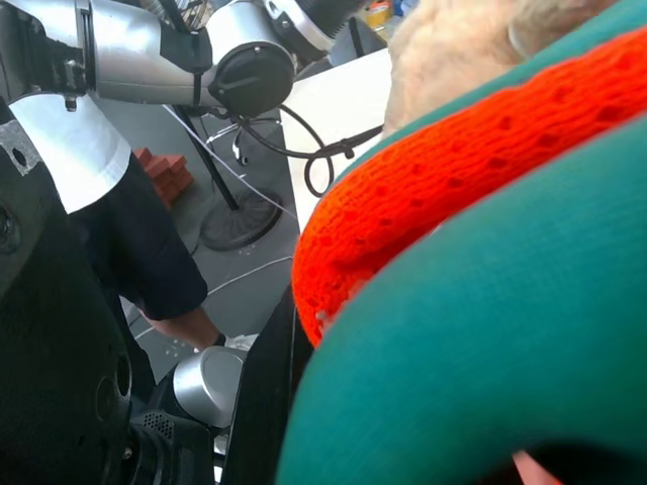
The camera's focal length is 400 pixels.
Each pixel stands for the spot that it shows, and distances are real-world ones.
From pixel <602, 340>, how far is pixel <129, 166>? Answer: 0.773 metres.
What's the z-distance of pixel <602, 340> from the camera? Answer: 0.047 metres.
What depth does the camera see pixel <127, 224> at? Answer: 0.723 metres.
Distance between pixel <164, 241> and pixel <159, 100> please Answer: 0.529 metres.
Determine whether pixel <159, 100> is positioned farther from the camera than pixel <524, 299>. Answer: Yep.
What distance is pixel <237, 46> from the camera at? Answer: 0.288 metres.
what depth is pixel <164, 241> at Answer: 0.791 metres.
